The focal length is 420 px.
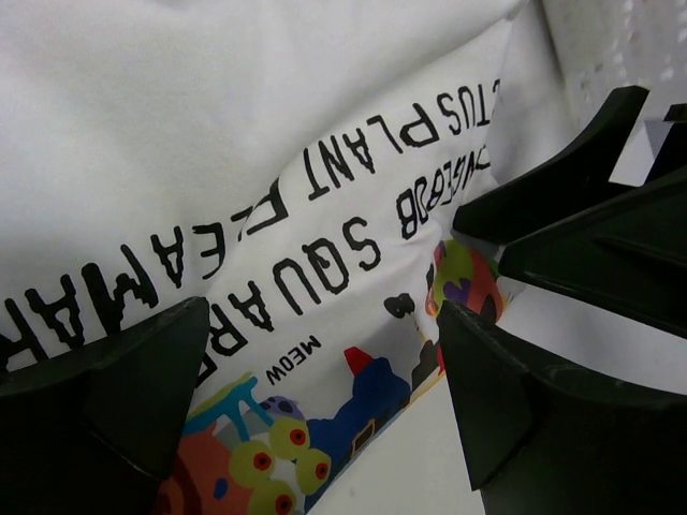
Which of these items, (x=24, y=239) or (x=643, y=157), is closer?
(x=24, y=239)

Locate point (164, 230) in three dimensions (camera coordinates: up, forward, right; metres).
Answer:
(0.010, 0.135, -0.055)

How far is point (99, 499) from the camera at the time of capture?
8.6cm

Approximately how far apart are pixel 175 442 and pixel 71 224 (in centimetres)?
6.9

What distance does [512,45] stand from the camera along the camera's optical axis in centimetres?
30.1

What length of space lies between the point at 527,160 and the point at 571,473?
0.281 meters

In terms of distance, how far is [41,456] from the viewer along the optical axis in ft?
0.225

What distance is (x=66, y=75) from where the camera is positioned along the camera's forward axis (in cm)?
11.8

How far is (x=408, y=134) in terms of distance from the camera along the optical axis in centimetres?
19.5

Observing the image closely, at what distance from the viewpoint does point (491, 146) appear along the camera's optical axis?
0.277 meters

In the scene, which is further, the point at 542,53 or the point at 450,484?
the point at 542,53

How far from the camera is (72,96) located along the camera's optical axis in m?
0.119

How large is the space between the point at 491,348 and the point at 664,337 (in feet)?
1.610

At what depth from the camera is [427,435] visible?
0.751 feet

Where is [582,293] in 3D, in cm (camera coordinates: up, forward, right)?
(-1.2, 16.3, 9.6)

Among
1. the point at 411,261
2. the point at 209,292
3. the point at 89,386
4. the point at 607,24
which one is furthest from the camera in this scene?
the point at 607,24

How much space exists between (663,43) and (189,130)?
1.092 feet
